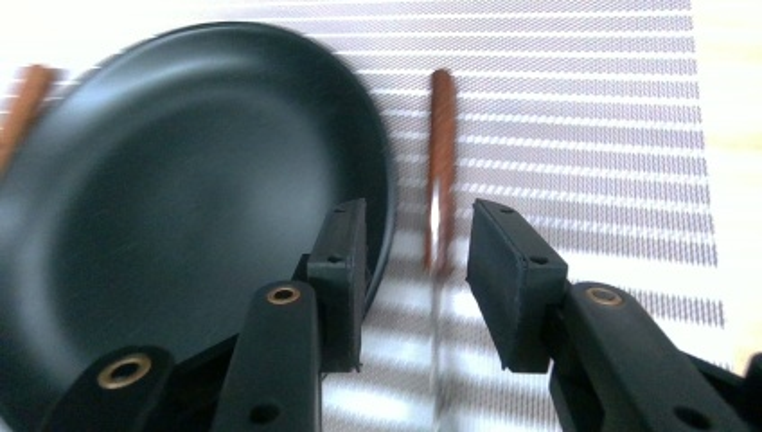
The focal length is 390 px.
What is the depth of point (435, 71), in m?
0.193
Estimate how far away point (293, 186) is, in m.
0.188
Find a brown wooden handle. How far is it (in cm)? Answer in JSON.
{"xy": [441, 206], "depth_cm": 17.3}
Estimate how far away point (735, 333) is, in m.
0.142
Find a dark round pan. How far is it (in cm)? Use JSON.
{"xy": [186, 166], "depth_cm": 20.3}
